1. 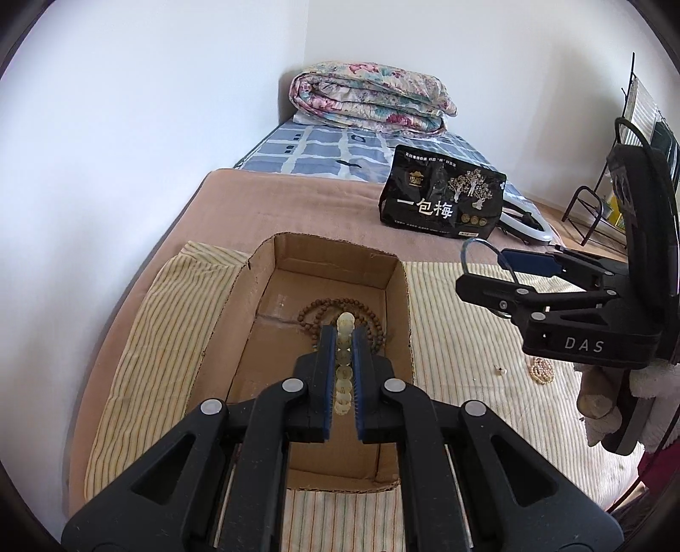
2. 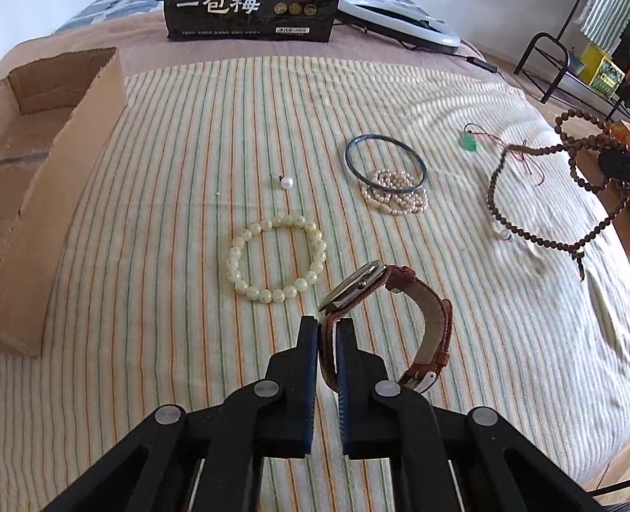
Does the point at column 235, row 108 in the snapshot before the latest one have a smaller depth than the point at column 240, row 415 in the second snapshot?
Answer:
No.
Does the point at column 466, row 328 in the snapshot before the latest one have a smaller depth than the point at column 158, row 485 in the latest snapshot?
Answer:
No.
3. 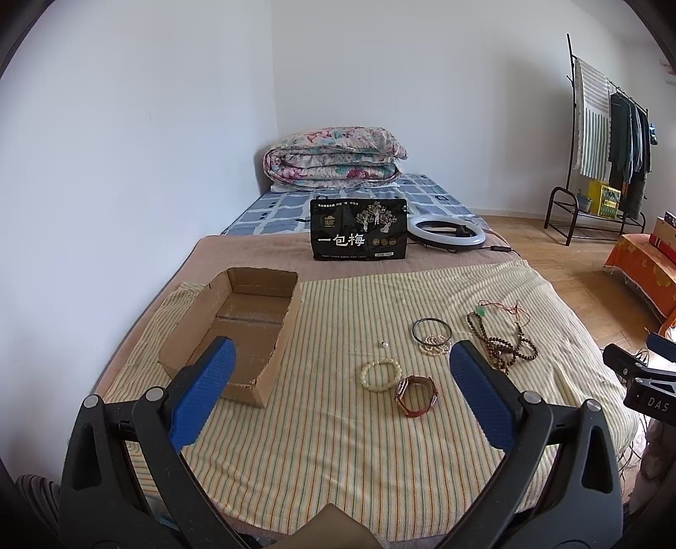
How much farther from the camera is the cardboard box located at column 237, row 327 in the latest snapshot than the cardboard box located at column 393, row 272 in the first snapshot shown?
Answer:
4.5 in.
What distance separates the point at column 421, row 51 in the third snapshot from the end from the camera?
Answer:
43.0 in.
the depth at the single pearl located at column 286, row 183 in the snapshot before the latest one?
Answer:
8.6 in.
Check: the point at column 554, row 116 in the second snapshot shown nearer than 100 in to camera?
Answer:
Yes.
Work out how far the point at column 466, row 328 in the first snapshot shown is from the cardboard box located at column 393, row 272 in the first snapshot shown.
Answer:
5.2 in.
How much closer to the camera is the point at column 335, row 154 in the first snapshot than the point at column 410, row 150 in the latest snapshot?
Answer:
35.3 in.
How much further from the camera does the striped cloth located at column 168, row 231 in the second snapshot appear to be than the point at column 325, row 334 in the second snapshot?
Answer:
3.0 in.
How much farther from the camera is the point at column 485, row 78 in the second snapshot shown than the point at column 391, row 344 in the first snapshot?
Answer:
5.9 in.
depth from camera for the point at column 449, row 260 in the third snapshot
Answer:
25.0 in.
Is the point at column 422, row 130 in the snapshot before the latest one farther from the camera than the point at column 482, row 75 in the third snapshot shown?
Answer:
No.
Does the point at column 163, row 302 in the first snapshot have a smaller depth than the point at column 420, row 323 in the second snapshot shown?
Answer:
No.
